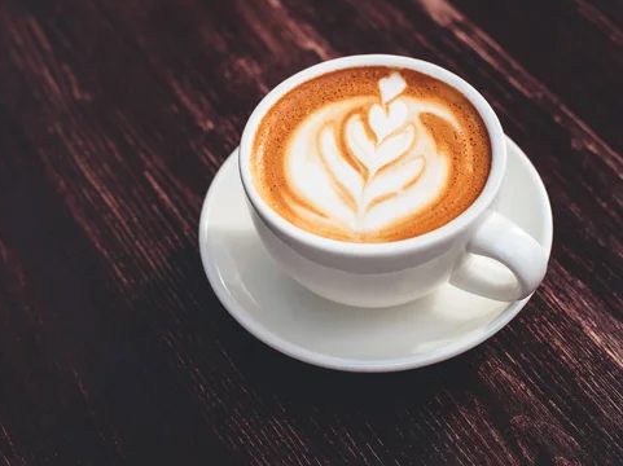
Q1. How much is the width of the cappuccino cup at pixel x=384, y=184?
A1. The cappuccino cup at pixel x=384, y=184 is roughly 101 mm across.

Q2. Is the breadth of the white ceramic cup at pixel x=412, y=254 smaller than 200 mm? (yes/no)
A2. yes

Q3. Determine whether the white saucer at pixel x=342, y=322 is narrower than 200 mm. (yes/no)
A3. yes

